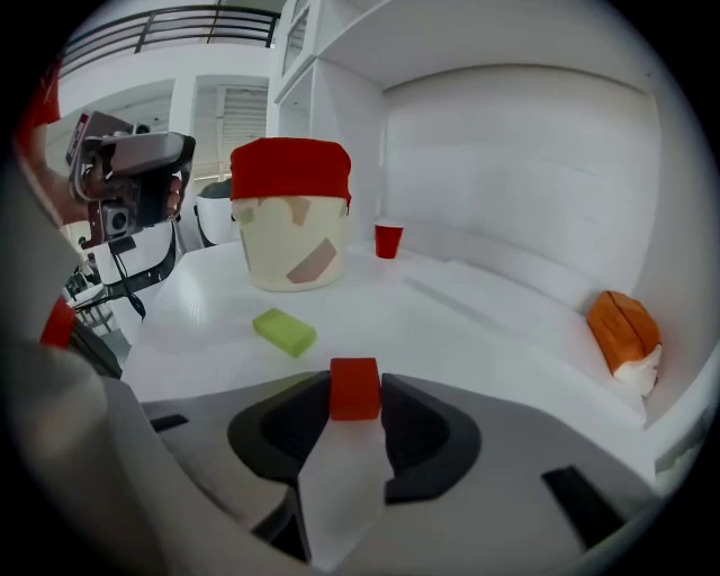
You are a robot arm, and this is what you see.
**In terms of distance to the camera, which is greater: the spot at pixel (214, 200) or the green block at (282, 331)?**
the spot at pixel (214, 200)

**depth from camera for the red block at (353, 388)
In inches, please.**
3.7in

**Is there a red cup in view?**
Yes, there is a small red cup in view.

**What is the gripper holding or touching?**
The gripper is holding a red block.

**Find the distance between the spot at pixel (446, 370) and the camera. In inches, please.**
5.0in

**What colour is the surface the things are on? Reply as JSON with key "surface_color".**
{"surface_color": "white"}

